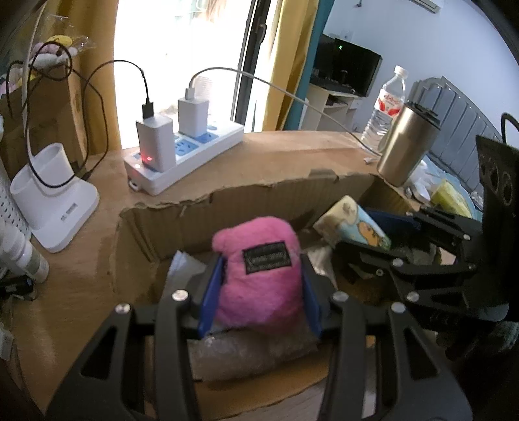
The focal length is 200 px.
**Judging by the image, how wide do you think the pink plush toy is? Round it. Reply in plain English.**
Around 0.04m, I'd say.

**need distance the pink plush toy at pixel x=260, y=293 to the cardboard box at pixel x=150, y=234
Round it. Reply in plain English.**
Best guess: 0.09m.

